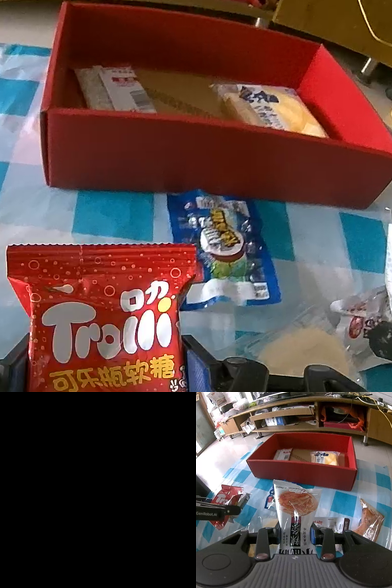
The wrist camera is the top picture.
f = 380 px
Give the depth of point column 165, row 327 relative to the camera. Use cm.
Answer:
12.7 centimeters
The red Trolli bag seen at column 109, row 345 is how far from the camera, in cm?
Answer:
11.9 centimeters
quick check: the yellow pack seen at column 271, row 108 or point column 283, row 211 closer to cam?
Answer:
Point column 283, row 211
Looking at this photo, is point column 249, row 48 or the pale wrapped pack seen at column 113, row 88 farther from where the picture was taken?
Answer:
Point column 249, row 48
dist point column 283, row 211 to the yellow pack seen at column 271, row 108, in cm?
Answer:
10.6 centimeters
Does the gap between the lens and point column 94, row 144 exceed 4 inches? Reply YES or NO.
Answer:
YES
